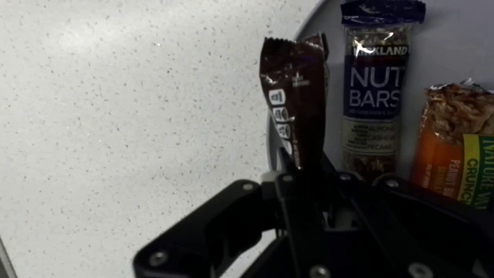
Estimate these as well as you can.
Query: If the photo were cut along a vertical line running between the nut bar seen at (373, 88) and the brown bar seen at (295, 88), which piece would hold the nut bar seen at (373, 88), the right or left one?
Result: right
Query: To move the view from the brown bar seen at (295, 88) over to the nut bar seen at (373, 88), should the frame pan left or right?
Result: right
